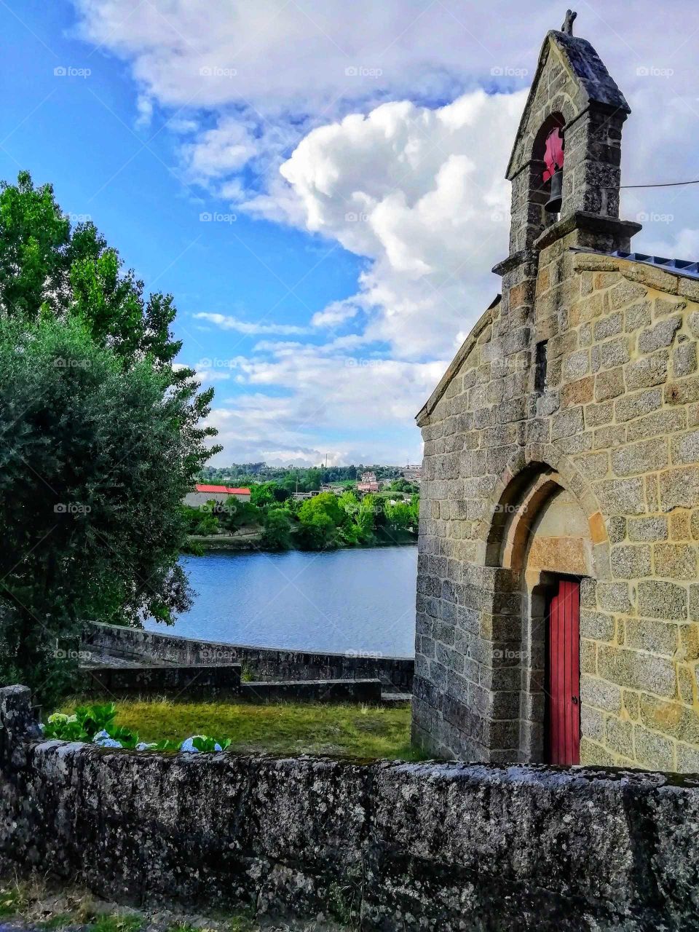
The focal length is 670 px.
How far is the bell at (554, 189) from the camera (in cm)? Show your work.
Edge pixels: (559, 170), (552, 213)
True span ~ 38.5 cm
Apparent span = sqrt((559 - 552)**2 + (213 - 170)**2) = 44 px
Depth = focal length * true span / apparent span = 670 * 38.5 / 44 = 586.2 cm
